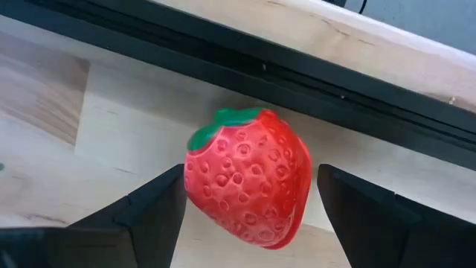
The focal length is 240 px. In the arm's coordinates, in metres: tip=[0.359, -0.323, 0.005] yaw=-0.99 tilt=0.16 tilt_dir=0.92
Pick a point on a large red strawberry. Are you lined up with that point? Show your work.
Large red strawberry: at (249, 182)
Spot straight below the gripper: (260, 173)
Error right in the picture ≈ -0.005 m
Error up in the picture ≈ 0.011 m, ignoring height (the point only appears below the landing spot because of the viewpoint)
Picture right, in the arm's axes = (cos(yaw), sin(yaw)) = (cos(-0.99), sin(-0.99)) = (0.549, -0.836)
Picture up, in the arm's axes = (-sin(yaw), cos(yaw)) = (0.836, 0.549)
Move = error right × picture right + error up × picture up = -0.005 × (0.549, -0.836) + 0.011 × (0.836, 0.549) = (0.006, 0.010) m
Goal = tip + move = (0.359, -0.323) + (0.006, 0.010) = (0.365, -0.313) m
Distance to move = √(0.006² + 0.010²) = 0.012 m
Lined up (within 0.02 m)? 0.012 < 0.02, so yes
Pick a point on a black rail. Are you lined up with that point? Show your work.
Black rail: at (312, 82)
Spot straight below the gripper: (260, 173)
Error right in the picture ≈ 0.018 m
Error up in the picture ≈ 0.040 m
Picture right, in the arm's axes = (cos(yaw), sin(yaw)) = (cos(-0.99), sin(-0.99)) = (0.549, -0.836)
Picture up, in the arm's axes = (-sin(yaw), cos(yaw)) = (0.836, 0.549)
Move = error right × picture right + error up × picture up = 0.018 × (0.549, -0.836) + 0.040 × (0.836, 0.549) = (0.043, 0.007) m
Goal = tip + move = (0.359, -0.323) + (0.043, 0.007) = (0.402, -0.316) m
Distance to move = √(0.043² + 0.007²) = 0.044 m
Lined up (within 0.02 m)? 0.044 ≥ 0.02, so no
